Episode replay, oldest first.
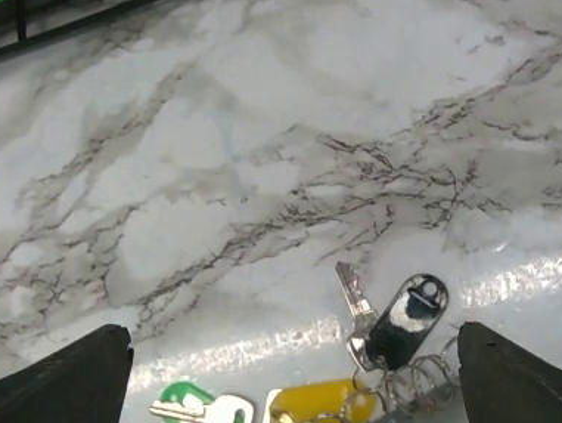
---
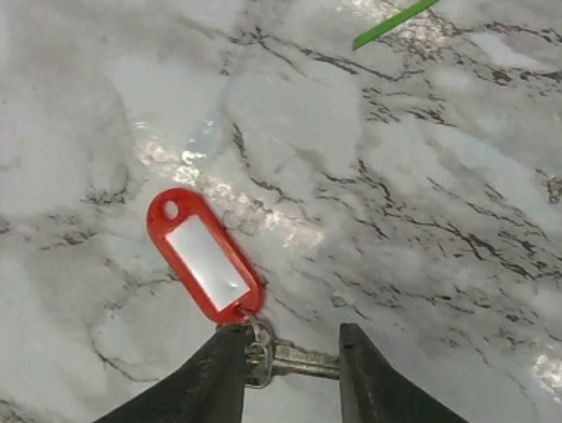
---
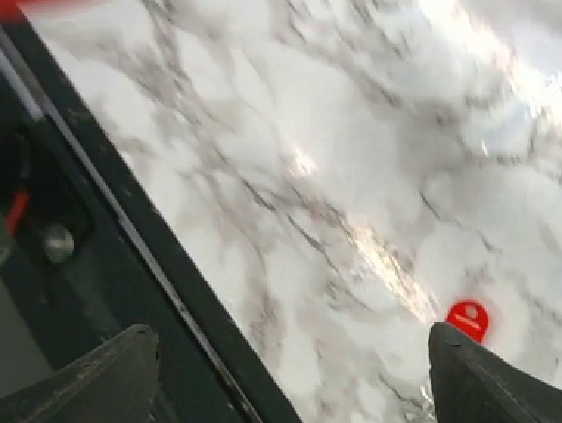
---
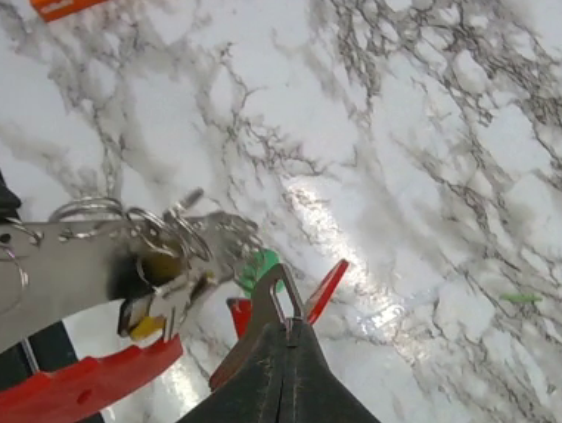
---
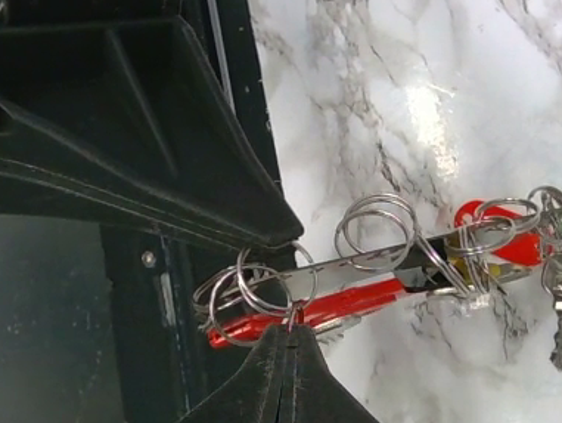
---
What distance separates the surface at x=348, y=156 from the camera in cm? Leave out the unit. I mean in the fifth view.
32.9

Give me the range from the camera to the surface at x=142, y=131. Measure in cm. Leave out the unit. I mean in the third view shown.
43.2

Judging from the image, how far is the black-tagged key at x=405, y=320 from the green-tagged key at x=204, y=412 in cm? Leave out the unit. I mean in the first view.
11.0

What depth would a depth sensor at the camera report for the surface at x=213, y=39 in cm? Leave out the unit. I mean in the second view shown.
17.6

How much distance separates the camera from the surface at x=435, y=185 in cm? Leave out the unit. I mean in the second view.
16.2

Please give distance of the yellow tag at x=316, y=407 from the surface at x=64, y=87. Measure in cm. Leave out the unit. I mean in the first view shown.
23.4

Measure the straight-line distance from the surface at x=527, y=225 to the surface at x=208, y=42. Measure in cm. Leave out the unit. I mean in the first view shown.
19.4

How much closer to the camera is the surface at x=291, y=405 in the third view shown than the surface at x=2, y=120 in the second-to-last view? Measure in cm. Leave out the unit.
15.9

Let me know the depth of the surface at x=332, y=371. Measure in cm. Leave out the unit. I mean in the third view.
34.6

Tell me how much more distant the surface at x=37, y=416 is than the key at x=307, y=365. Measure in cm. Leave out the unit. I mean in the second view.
4.1

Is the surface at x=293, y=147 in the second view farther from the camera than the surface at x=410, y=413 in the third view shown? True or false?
False

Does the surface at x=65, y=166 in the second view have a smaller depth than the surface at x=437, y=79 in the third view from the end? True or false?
True

